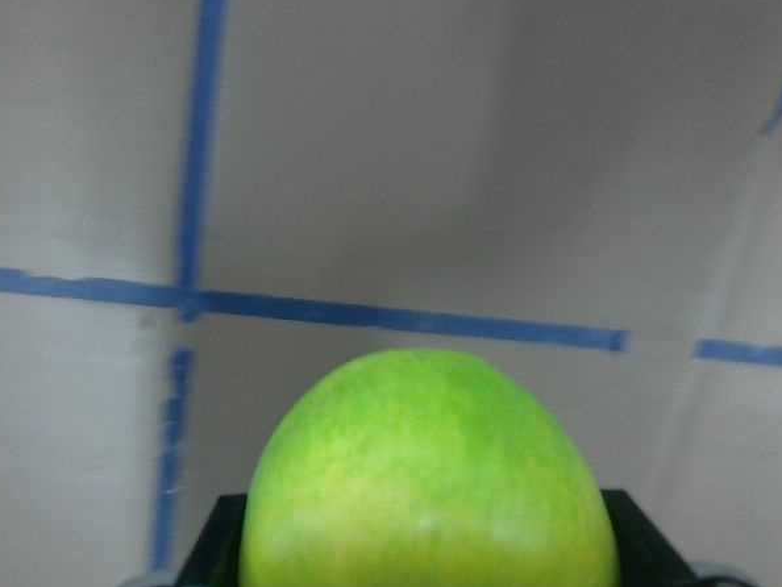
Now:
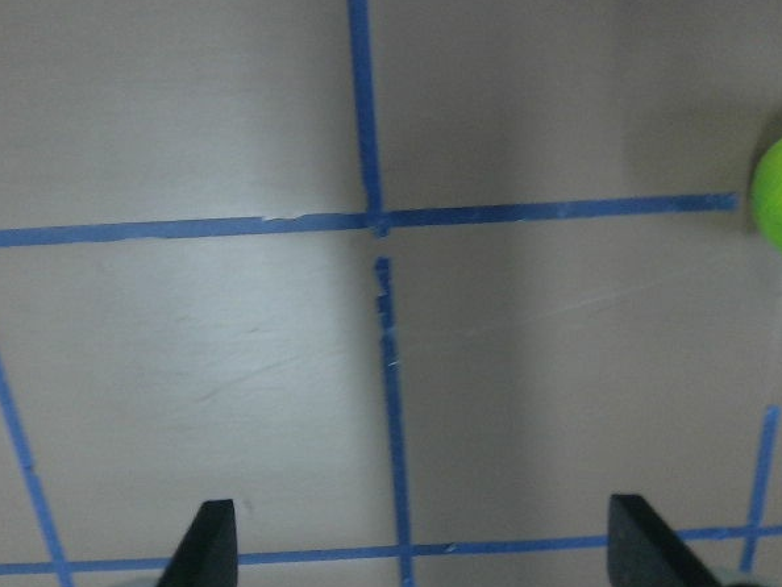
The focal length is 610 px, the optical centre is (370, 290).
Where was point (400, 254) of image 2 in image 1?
[206, 348]
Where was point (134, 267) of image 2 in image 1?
out of view
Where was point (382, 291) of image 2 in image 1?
[175, 393]
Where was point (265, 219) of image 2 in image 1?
[33, 275]
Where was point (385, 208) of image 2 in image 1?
[199, 285]
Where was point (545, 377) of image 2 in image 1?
hidden
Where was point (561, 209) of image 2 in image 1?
[420, 323]
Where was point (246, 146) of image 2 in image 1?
[15, 176]
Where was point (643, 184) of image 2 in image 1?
[520, 308]
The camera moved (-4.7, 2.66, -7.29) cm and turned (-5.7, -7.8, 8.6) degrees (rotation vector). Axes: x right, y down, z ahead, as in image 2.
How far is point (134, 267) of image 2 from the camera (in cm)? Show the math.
In image 1: out of view, so can't triangulate
Depth ≈ 34.7 cm
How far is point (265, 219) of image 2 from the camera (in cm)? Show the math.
In image 1: (33, 275)
Lens distortion: small
Without the rotation = (33, 275) rotated by (5.7, 7.8, -8.6) degrees = (130, 259)
Shift in x = 130 - 265 = -135 px
Pixels from centre = 130 - 370 = -240 px
Depth = (focal length · move right - pixels from centre · move ahead) / shift = (610 · (-4.7) - (-240) · (-7.29)) / (-135) = (-2867 - 1749.6) / (-135) = -4616.6 / (-135) = 34.2 cm
